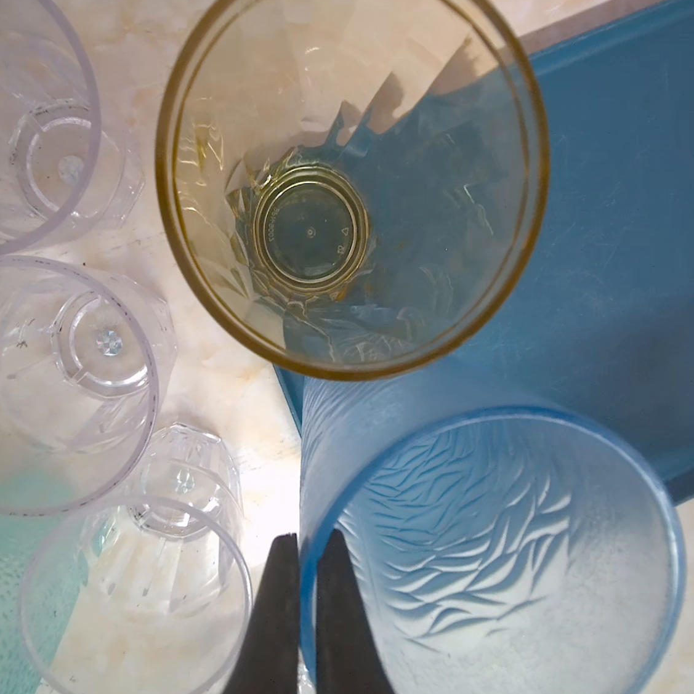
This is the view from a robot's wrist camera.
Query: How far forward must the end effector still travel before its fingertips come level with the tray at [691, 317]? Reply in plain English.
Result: Around 0.164m forward.
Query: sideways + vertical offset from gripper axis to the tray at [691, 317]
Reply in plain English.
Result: You'd move 0.241m right and 0.023m down.
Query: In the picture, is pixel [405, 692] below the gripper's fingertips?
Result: Yes.
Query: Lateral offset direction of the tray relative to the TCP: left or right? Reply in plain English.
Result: Confirmed: right.
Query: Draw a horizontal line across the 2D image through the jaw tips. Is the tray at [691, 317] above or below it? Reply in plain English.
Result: The tray at [691, 317] appears above the jaw tips in the 2D image.
